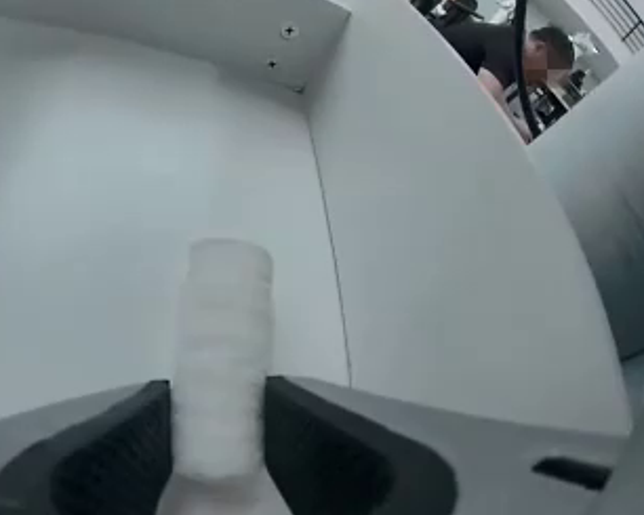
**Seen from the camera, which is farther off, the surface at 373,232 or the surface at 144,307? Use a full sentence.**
Between the surface at 373,232 and the surface at 144,307, the object deeper in the scene is the surface at 373,232.

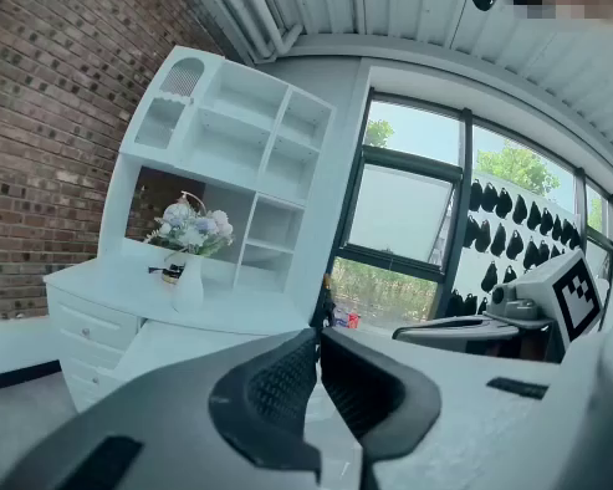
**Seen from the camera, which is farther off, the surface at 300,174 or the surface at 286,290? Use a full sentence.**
Between the surface at 300,174 and the surface at 286,290, the object deeper in the scene is the surface at 300,174.

